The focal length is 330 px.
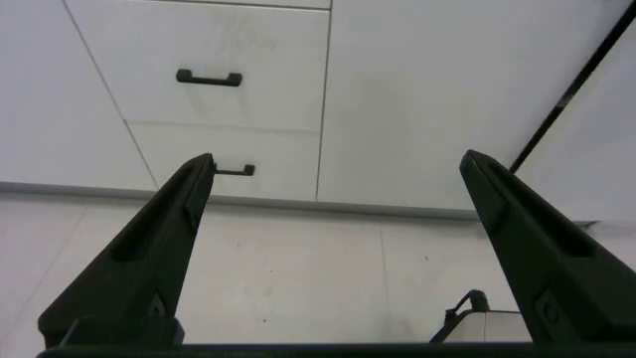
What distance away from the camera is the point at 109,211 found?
787 millimetres

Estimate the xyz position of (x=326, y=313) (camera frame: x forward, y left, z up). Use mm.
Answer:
(679, -15, -265)

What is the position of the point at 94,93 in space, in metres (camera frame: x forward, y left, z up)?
(0.532, 0.371, 0.153)

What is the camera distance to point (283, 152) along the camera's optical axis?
0.615m

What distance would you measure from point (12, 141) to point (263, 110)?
523 mm

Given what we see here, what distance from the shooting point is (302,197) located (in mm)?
713

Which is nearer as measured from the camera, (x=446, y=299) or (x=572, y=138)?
(x=572, y=138)

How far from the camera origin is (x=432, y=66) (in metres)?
0.471

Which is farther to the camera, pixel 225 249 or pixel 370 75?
pixel 225 249

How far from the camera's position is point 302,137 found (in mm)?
585

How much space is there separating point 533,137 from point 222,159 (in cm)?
56.6

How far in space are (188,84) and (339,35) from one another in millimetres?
247

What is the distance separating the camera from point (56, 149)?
63.9cm

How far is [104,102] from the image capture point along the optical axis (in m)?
0.544

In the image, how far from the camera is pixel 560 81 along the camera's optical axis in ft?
1.571

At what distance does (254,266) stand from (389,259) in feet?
1.016

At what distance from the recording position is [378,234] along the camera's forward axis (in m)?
0.806

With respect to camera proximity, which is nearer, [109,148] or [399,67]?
[399,67]

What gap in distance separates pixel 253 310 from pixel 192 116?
40.0 centimetres

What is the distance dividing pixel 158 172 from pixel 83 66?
239 mm

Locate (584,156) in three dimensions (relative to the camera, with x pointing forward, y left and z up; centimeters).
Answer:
(58.5, -48.0, 5.4)
